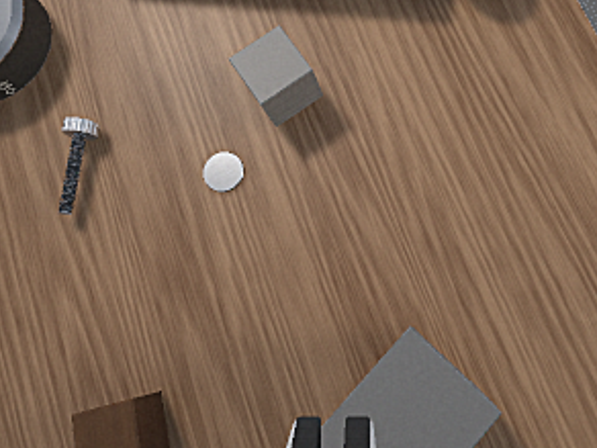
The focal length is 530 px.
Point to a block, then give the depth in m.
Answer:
[409,424], 0.213 m

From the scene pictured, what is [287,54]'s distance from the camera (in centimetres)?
30.1

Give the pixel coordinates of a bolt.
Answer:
(76, 154)

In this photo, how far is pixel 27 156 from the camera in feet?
1.20

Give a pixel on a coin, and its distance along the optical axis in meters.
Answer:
(223, 172), 0.332 meters

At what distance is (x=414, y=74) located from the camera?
31.9 cm

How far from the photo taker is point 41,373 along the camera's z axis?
13.20 inches

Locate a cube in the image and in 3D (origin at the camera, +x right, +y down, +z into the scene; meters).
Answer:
(119, 436), at (-0.085, 0.104, 0.285)

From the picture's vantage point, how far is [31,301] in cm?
34.5

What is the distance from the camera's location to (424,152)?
12.18 inches
